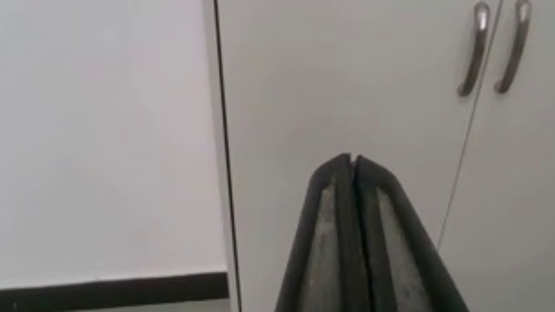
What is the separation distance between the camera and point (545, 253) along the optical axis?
0.738 m

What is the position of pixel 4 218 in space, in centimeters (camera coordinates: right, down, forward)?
(-43.0, 10.0, 95.1)

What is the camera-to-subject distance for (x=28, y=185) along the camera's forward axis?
91.6 cm

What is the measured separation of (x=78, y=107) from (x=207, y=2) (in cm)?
44.7

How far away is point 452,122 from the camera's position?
0.584 m

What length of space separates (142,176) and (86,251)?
0.193 m

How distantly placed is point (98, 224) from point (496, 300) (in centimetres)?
62.8

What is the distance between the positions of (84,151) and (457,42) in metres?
0.580

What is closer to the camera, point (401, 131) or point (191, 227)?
point (401, 131)

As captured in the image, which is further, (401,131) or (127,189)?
(127,189)

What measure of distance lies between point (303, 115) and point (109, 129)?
420 millimetres

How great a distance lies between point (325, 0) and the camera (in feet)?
1.572

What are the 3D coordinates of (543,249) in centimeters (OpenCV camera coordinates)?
(33.8, 11.9, 73.5)

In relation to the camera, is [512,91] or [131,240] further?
[131,240]

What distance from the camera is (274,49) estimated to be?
0.498m

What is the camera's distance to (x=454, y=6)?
1.654ft

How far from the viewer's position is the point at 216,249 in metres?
1.047

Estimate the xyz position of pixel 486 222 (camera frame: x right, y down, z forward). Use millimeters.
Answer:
(247, 78, 688)

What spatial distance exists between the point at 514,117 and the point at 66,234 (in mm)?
728

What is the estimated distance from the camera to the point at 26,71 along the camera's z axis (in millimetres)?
802

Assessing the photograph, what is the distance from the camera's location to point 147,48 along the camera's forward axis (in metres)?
0.800
